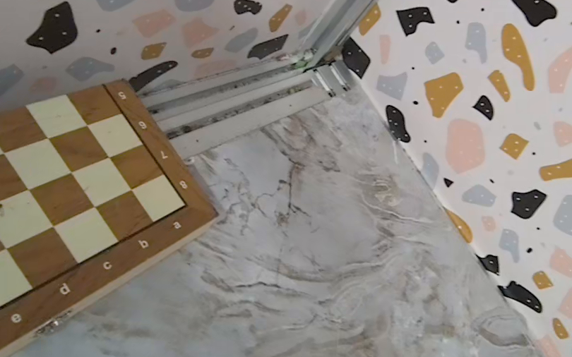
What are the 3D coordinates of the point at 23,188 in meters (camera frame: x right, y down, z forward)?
(-0.152, 0.005, 0.311)

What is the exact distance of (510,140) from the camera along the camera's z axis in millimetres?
459

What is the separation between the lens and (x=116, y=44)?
39.9 centimetres

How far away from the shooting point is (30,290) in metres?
0.290

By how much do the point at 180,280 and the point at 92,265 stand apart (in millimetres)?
69

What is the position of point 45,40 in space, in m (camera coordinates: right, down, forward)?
(-0.159, -0.088, 0.352)

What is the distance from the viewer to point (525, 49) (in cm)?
41.8

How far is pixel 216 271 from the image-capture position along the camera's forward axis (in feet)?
1.236

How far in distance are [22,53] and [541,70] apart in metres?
0.420

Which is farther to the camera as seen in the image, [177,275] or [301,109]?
[301,109]

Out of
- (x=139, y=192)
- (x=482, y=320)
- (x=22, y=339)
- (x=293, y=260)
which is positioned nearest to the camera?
(x=22, y=339)

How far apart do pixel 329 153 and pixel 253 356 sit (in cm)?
21.2

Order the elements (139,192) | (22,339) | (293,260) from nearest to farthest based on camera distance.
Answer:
(22,339) < (139,192) < (293,260)

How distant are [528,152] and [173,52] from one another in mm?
357

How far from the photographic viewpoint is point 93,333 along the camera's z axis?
1.048ft

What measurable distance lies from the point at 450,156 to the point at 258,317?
276 mm

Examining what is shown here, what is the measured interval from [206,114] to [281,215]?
111 millimetres

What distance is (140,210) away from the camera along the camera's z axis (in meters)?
0.339

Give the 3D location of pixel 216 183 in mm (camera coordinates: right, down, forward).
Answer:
(-55, 5, 414)

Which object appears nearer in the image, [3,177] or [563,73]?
[3,177]

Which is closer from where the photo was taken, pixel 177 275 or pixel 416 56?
pixel 177 275

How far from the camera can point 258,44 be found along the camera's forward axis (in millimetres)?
525

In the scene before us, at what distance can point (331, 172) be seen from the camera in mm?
484
